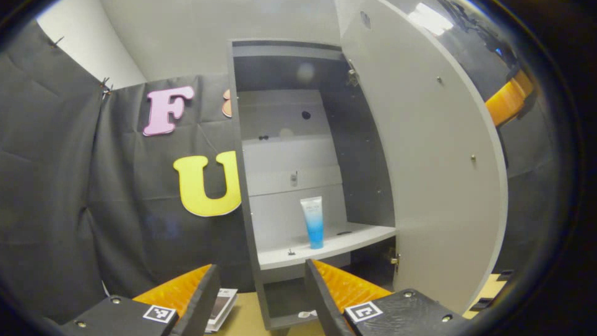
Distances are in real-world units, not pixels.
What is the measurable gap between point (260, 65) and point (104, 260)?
126.1 cm

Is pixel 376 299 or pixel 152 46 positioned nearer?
pixel 376 299

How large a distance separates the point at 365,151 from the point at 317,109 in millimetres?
368

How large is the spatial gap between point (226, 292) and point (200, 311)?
2.245 ft

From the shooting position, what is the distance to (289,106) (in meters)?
0.840

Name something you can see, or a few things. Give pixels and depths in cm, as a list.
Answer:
- cabinet (298, 148): 81.0 cm
- blue-and-white tube (313, 223): 47.8 cm

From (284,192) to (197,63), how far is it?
8.831 feet

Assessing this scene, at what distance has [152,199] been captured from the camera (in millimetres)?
761

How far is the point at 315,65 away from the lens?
617mm

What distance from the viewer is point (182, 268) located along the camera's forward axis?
28.81 inches

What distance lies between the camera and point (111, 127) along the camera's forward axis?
2.379 feet

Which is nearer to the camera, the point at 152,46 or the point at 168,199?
the point at 168,199

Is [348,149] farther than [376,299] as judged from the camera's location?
Yes

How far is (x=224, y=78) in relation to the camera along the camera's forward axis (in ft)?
3.666

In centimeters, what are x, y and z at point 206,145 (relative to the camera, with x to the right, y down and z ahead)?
(-47.1, -13.8, 94.1)

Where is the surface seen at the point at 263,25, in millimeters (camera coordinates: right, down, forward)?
(-305, -1961, 1788)

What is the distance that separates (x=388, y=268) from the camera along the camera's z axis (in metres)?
0.492

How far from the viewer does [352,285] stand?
0.336ft
